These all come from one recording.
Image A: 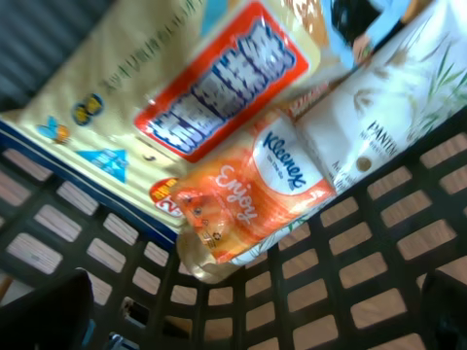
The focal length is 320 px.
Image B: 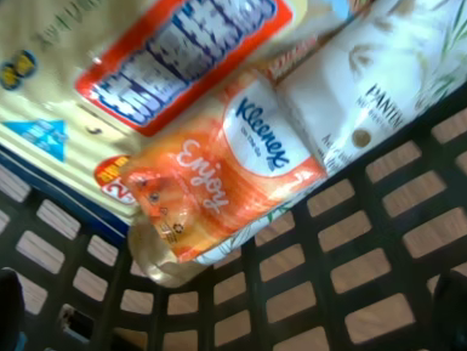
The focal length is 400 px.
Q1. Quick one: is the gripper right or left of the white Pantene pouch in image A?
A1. Left

